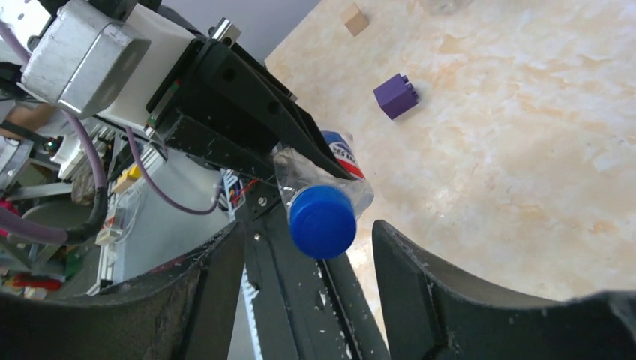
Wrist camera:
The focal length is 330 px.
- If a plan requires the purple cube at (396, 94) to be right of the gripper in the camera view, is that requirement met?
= yes
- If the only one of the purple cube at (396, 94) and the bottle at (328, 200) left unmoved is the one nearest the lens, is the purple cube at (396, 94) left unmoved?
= no
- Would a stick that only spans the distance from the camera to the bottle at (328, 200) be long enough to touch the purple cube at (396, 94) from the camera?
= no
